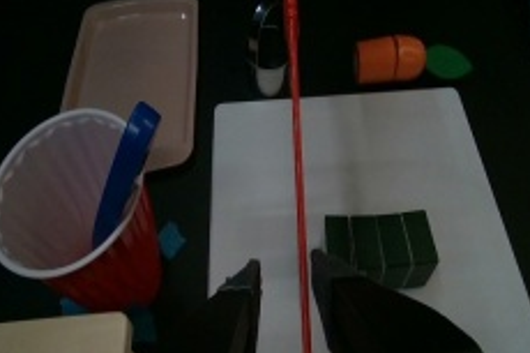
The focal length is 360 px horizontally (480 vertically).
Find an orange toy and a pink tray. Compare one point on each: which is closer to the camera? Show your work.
Orange toy: pixel (392, 58), depth ≈ 40.6 cm
Pink tray: pixel (134, 54), depth ≈ 45.4 cm
Compare the depths: 40.6 < 45.4
Answer: orange toy
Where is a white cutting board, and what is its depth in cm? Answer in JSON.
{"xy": [353, 160], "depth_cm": 38.4}
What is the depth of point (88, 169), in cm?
27.9
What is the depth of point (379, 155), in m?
0.385
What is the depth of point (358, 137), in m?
0.396
